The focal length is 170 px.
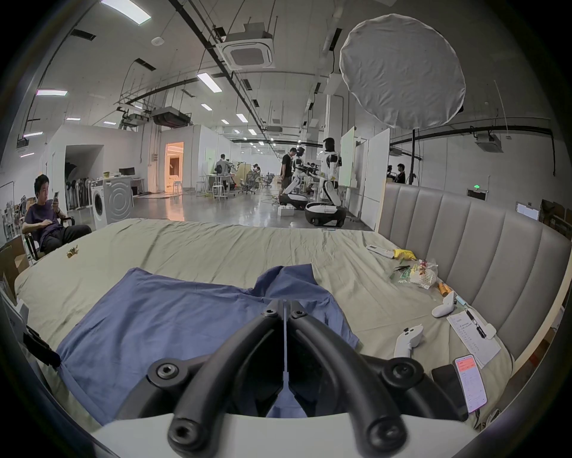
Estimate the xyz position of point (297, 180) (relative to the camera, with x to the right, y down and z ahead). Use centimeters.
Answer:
(26.7, -119.8, 406.5)

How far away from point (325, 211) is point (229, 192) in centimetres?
434.4

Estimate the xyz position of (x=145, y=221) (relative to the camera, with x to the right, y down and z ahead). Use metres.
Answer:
(-1.003, -0.051, 0.936)

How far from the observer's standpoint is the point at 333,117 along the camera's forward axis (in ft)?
16.660

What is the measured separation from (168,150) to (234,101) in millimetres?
3538

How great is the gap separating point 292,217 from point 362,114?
5312 millimetres

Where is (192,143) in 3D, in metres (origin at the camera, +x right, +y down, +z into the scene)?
(-3.859, -3.494, 5.689)

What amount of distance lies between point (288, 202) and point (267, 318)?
401.0 centimetres

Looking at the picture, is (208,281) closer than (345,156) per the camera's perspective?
Yes

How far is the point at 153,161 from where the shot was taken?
5363 millimetres

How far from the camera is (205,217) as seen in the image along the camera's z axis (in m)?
3.222

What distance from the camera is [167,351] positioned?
0.708 ft

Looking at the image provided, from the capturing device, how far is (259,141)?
6606 millimetres

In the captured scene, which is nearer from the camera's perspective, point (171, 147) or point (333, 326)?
point (333, 326)

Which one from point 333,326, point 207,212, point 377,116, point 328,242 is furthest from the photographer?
point 207,212

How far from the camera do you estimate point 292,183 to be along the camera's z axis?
4.123 metres

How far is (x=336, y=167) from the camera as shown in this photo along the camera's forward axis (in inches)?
105.27

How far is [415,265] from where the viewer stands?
0.537 m

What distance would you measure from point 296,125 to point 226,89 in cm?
353.4

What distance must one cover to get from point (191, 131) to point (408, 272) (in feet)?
25.799

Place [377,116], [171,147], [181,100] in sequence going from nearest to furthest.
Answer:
1. [377,116]
2. [181,100]
3. [171,147]

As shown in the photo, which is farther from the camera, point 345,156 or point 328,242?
point 345,156

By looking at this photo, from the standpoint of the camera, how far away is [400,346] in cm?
24.6
